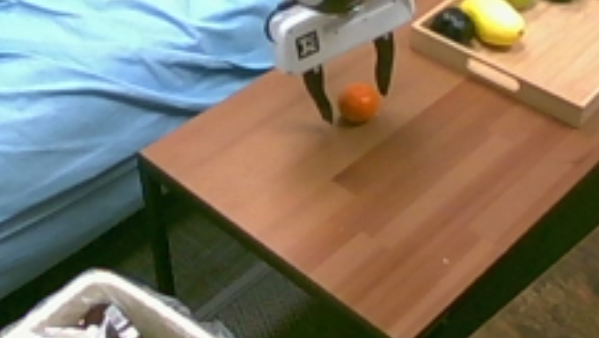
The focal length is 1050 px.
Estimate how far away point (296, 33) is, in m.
1.277
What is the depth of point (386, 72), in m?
1.387
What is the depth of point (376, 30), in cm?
134.1
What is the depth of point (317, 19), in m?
1.286
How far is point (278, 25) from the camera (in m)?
1.274
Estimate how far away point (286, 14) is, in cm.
127.6
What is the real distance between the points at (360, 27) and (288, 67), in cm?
10.7
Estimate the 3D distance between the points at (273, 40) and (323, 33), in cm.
6.5
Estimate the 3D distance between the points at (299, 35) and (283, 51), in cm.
2.7
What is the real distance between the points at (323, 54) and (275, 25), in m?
0.077
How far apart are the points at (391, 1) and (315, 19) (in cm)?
11.5
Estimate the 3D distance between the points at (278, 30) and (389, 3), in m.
0.157
